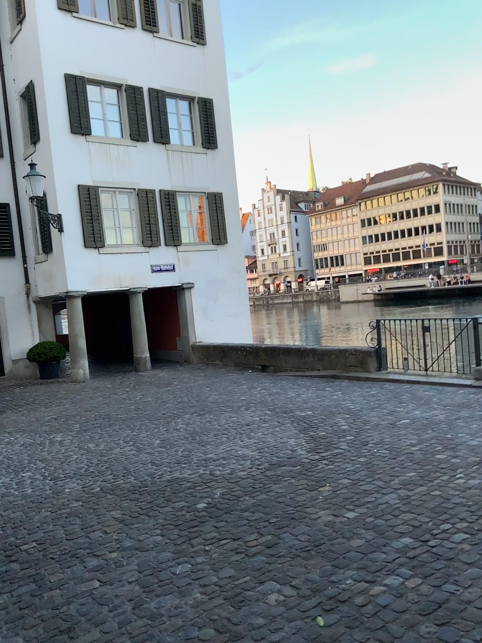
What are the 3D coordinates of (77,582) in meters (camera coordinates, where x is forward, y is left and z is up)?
(3.06, 0.93, -1.54)

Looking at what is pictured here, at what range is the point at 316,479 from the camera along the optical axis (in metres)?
4.41

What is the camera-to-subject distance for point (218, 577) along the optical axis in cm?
295

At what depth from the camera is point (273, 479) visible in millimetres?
4488

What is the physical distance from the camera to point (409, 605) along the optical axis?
2537 millimetres

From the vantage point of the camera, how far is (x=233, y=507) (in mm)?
3965

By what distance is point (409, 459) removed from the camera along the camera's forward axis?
4676 millimetres

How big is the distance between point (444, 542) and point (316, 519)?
84cm

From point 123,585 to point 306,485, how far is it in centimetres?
179

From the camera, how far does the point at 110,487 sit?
468 centimetres

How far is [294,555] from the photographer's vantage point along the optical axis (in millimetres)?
3135

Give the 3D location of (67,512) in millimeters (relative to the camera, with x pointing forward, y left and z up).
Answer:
(4176, 1348, -1550)

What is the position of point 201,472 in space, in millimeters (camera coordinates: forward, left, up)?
(4848, 355, -1434)

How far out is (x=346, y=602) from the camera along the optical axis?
8.54 ft
